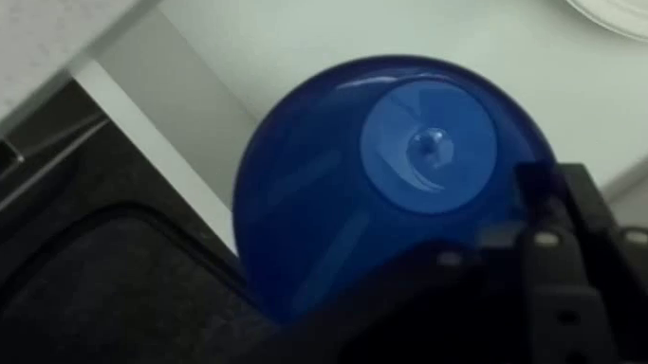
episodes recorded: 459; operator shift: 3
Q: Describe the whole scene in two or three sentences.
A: A glossy blue rounded object, probably an upturned bowl or cup, is held by a dark gripper at the lower right. Behind it is what looks like an open white drawer, with part of a round white item at the top right corner. A pale speckled surface is at the upper left, and a dark area fills the lower left.
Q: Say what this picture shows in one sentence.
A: A dark gripper holds a shiny, rounded blue object, which looks like an upside-down bowl or cup, over an open white drawer.
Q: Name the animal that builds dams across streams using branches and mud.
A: The beaver
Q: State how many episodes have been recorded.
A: 459 episodes
Q: how far past the point at column 595, row 304 is the point at column 81, row 117, depth-wise
(Unit: centimeters)
A: 26.9 centimetres
